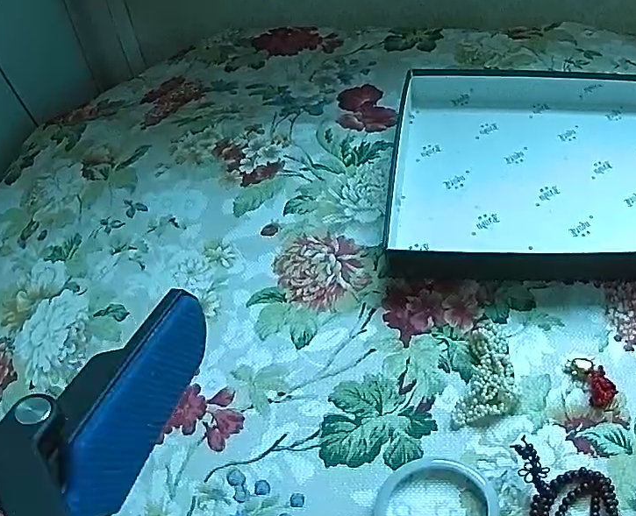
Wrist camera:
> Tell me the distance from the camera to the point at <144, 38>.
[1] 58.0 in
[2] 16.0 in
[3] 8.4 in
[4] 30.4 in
[4] 30.4 in
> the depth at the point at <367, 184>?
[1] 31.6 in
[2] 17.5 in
[2] 17.5 in
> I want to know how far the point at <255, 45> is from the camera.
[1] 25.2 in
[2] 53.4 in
[1] 25.2 in
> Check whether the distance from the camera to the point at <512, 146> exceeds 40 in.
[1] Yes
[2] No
[2] No
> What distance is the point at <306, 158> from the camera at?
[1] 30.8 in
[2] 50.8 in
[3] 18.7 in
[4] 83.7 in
[3] 18.7 in
